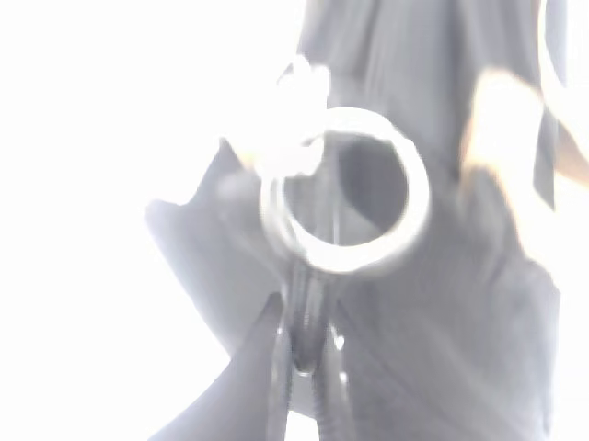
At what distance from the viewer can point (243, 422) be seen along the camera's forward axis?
6.5 cm

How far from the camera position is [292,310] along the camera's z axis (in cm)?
10.6

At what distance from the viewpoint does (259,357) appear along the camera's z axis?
86mm

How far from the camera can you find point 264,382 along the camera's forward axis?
0.253 ft

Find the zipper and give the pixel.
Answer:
(346,192)

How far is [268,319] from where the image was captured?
0.335 feet

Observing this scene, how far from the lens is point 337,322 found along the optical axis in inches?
3.91

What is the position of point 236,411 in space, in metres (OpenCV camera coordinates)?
(-0.009, 0.031, 0.069)

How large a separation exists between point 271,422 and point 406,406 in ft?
0.072

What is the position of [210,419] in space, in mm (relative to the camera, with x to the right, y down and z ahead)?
(-13, 31, 66)

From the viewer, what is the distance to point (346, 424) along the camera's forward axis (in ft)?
0.214

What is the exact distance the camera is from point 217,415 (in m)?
0.067

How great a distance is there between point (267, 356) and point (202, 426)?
2.3 centimetres
